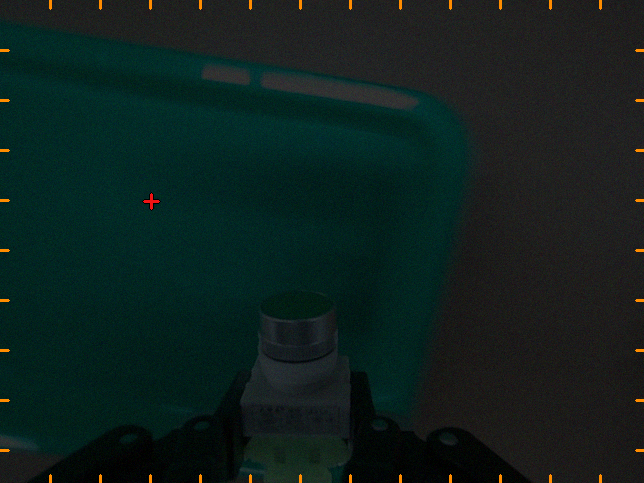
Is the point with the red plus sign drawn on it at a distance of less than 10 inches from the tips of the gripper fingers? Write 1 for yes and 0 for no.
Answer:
1
